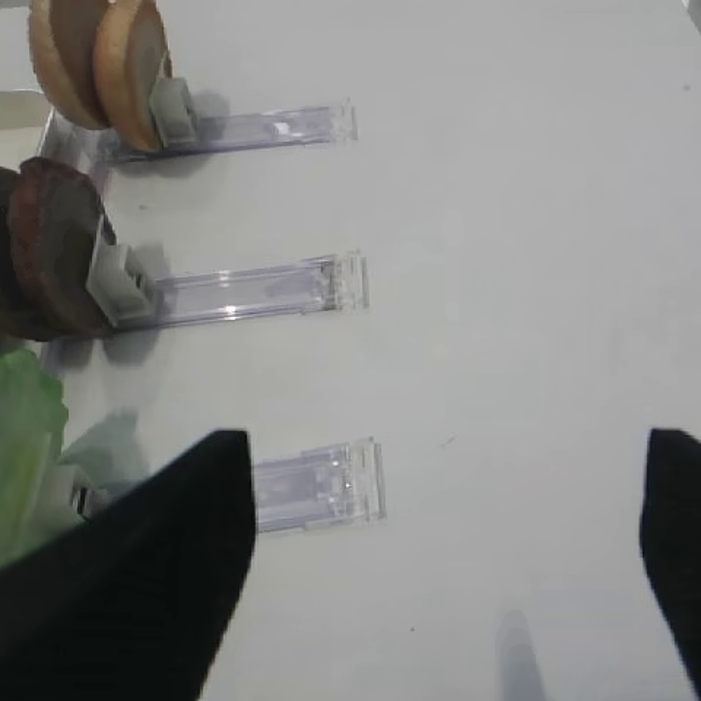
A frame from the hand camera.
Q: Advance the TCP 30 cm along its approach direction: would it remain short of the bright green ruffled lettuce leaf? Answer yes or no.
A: No
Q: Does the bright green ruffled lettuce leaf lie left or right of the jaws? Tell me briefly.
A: Left, no doubt.
